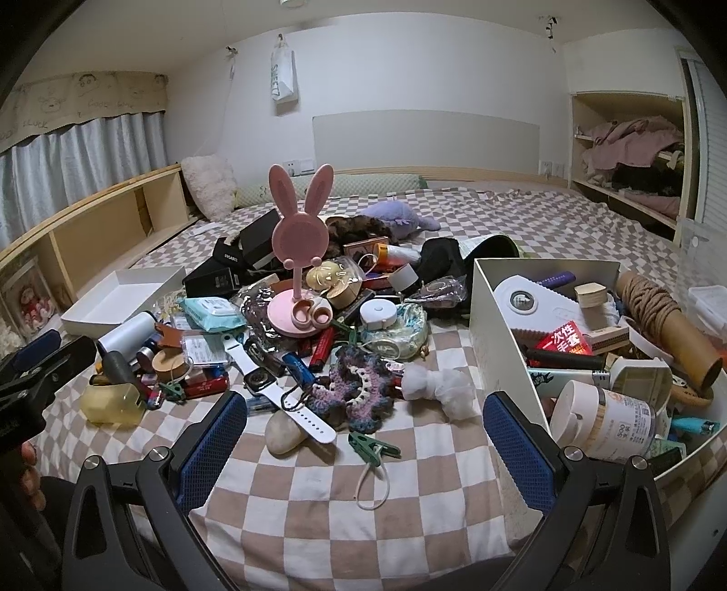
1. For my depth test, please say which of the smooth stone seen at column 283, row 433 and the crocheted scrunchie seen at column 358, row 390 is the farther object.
crocheted scrunchie
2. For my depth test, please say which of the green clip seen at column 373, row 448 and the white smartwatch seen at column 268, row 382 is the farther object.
white smartwatch
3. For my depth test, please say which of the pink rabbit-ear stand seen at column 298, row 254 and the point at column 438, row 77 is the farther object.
point at column 438, row 77
